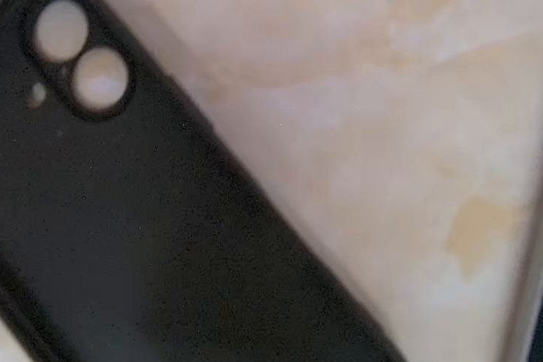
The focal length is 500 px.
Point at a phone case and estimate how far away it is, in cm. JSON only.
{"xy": [145, 272], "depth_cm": 13.4}
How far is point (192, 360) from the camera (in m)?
0.13
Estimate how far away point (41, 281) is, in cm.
13.6
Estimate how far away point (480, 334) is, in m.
0.13
